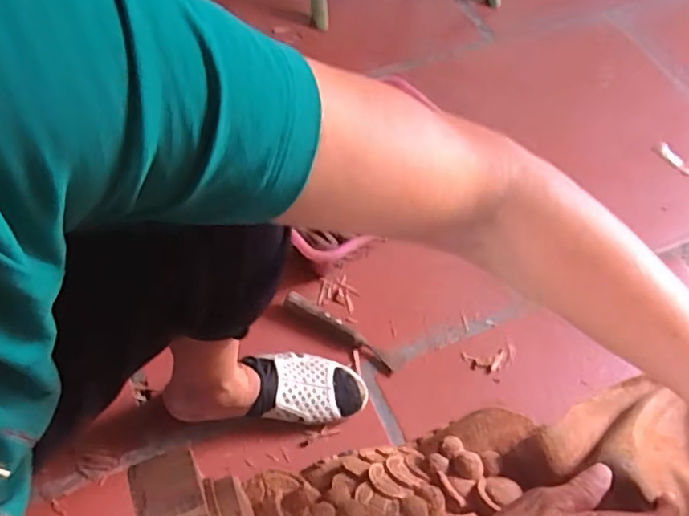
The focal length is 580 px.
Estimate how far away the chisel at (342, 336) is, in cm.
76.5
